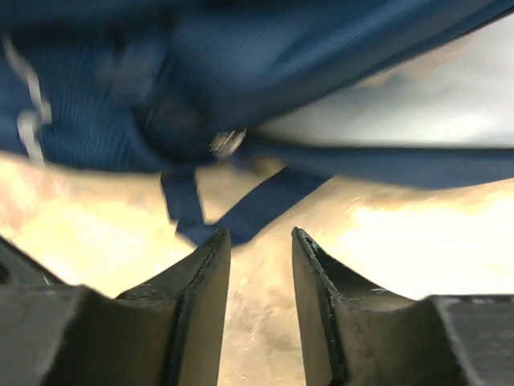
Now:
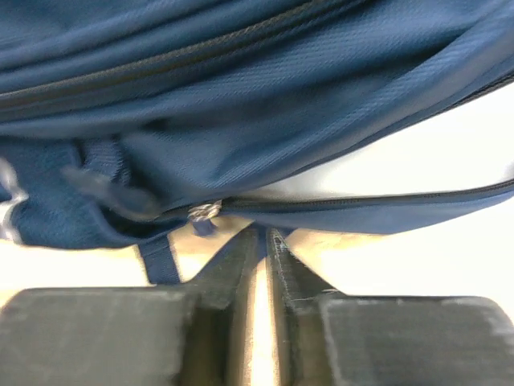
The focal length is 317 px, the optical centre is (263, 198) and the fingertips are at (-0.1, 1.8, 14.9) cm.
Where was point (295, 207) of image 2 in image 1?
[331, 151]
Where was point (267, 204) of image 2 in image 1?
[298, 147]
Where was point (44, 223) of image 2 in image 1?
[72, 138]
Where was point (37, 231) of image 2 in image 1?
[63, 147]
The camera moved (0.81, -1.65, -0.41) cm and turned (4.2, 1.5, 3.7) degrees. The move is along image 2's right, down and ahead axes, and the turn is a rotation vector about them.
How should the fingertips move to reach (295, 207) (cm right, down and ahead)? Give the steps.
In image 1: (331, 151)
Lens distortion: small
Corrected for the turn = (331, 151) rotated by (-4.2, -1.5, -3.7) degrees = (319, 171)
Shift in y = 171 - 207 = -36 px
Pixels from centre = 171 - 198 = -27 px
Depth = (focal length × move down - pixels from centre × move ahead) / shift = (317 × (-1.65) - (-27) × (-0.41)) / (-36) = (-523.05 - 11.07) / (-36) = -534.12 / (-36) = 14.8 cm
Right of the camera = (x - centre x) × depth / focal length = (295 - 263) × 14.8 / 317 = 1.5 cm
Down from the camera = (y - centre y) × depth / focal length = (207 - 198) × 14.8 / 317 = 0.4 cm
Offset = (right, down, depth) - fingertips = (1.5, 0.4, 14.8) - (-0.1, 1.8, 14.9) = (1.6, -1.4, -0.1) cm
Between the fingers? maybe
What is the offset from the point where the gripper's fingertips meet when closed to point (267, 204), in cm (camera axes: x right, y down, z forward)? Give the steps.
In image 1: (298, 147)
Lens distortion: small
Corrected for the turn = (298, 147) rotated by (-4.2, -1.5, -3.7) degrees = (287, 169)
Shift in y = 169 - 204 = -35 px
Pixels from centre = 169 - 198 = -29 px
Depth = (focal length × move down - pixels from centre × move ahead) / shift = (317 × (-1.65) - (-29) × (-0.41)) / (-35) = (-523.05 - 11.89) / (-35) = -534.94 / (-35) = 15.3 cm
Right of the camera = (x - centre x) × depth / focal length = (267 - 263) × 15.3 / 317 = 0.2 cm
Down from the camera = (y - centre y) × depth / focal length = (204 - 198) × 15.3 / 317 = 0.3 cm
Offset = (right, down, depth) - fingertips = (0.2, 0.3, 15.3) - (-0.1, 1.8, 14.9) = (0.3, -1.5, 0.4) cm
Between the fingers? maybe
